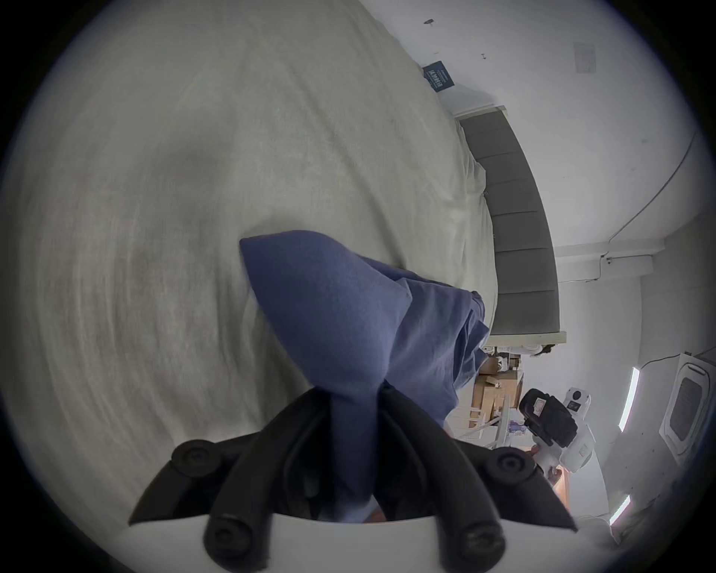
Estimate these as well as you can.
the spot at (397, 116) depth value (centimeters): 21.1
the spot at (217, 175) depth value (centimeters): 6.9
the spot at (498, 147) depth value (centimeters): 70.7
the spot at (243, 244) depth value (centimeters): 8.2
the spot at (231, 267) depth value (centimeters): 7.8
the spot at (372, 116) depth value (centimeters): 16.7
